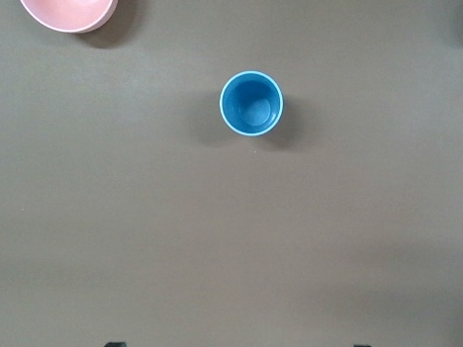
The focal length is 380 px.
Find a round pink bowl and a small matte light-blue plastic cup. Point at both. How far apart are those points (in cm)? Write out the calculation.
Round pink bowl: pixel (64, 3), depth ≈ 53.6 cm
Small matte light-blue plastic cup: pixel (251, 99), depth ≈ 57.3 cm
Offset in the image plane ≈ 29.2 cm
Depth offset = 57.3 - 53.6 = 3.7 cm
Total distance = √(offset in the image plane² + depth offset²) = √(29.2² + 3.7²) = 29.4 cm
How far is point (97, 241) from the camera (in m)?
0.625
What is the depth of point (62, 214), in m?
0.617
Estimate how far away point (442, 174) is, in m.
0.595
